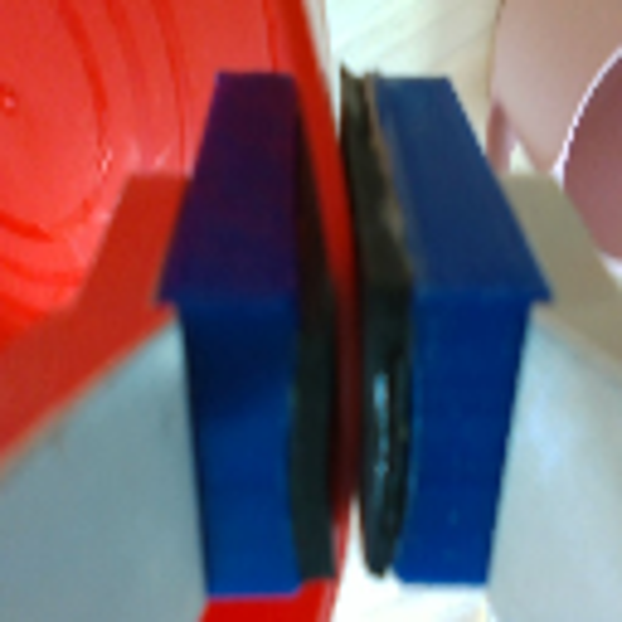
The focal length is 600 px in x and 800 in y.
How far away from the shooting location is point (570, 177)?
30.8 centimetres

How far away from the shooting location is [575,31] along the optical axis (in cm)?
25.4

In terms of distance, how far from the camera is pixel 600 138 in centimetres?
31.6

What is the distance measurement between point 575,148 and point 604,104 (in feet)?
0.087

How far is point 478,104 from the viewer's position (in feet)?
1.057

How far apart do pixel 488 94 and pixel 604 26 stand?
81mm

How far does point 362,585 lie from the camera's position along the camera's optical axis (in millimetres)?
408

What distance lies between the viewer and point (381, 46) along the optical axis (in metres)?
0.306

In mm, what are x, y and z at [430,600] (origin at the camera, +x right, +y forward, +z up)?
(81, 414, -149)

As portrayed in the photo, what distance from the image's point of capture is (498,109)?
0.319m

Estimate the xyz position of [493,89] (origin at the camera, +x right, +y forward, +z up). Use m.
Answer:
(0.095, 0.315, 0.086)

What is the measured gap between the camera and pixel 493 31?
308 millimetres
